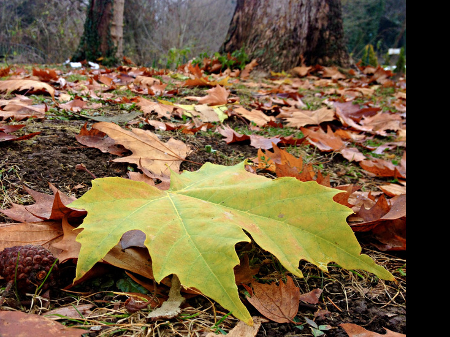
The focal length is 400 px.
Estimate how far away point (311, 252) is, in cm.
24.5
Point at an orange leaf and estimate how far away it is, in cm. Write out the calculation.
Position in the image: (276, 300)
Edges: (247, 297), (298, 305)
Apparent size = √((298 - 247)² + (305 - 297)²) = 52 px
Real size ≈ 3.3 cm
Depth = focal length × real size / apparent size = 400 × 3.3 / 52 = 25.4 cm
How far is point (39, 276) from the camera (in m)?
0.243
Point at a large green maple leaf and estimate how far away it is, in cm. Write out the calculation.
Position in the image: (217, 226)
Edges: (70, 206), (352, 233)
Apparent size = √((352 - 70)² + (233 - 206)²) = 283 px
Real size ≈ 17.7 cm
Depth = focal length × real size / apparent size = 400 × 17.7 / 283 = 25.0 cm
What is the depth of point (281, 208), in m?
0.262
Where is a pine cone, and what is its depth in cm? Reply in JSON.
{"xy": [27, 267], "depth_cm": 24.2}
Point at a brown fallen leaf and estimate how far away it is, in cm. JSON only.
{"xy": [7, 241], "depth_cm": 27.2}
